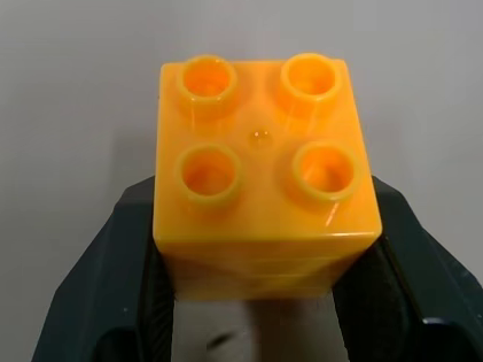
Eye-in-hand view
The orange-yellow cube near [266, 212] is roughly 3 cm across.
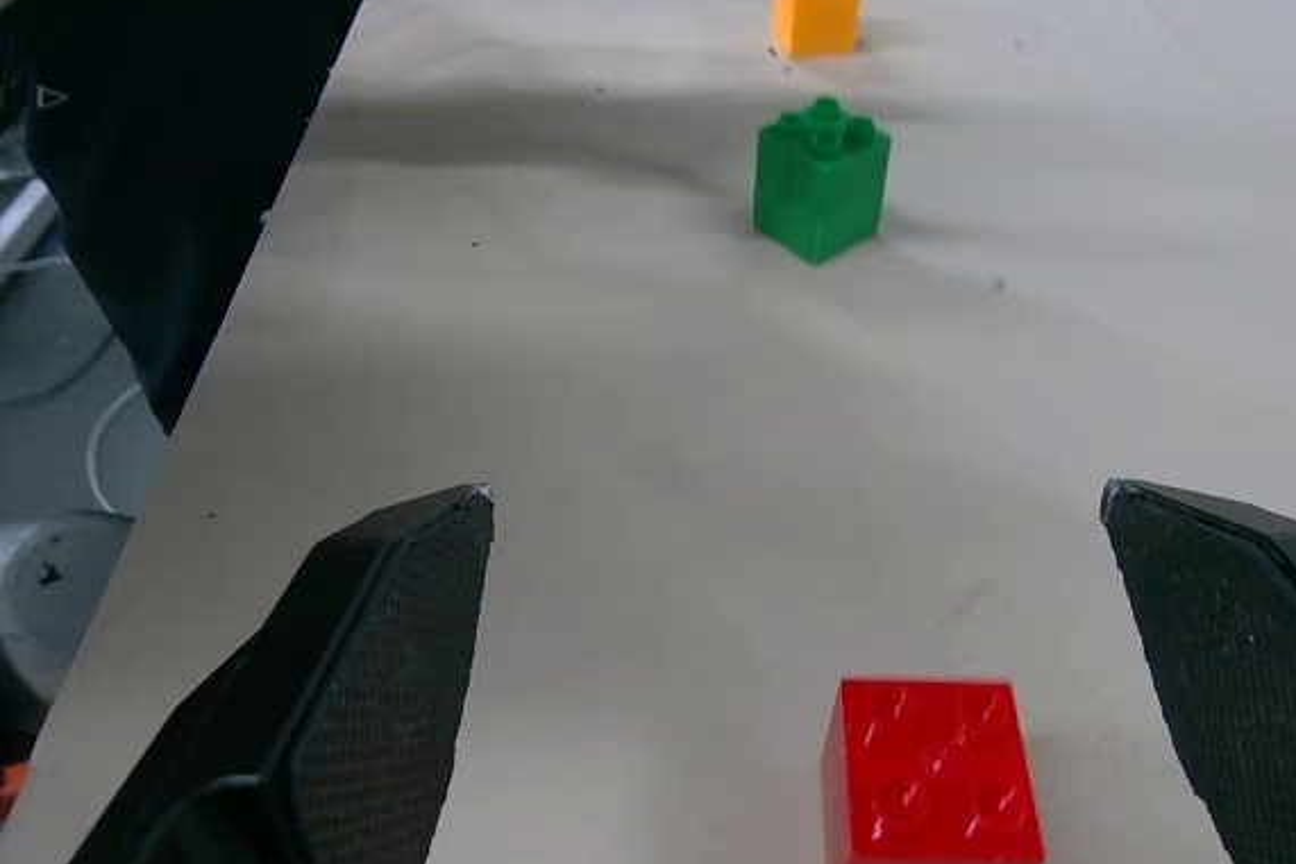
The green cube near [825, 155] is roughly 4 cm across.
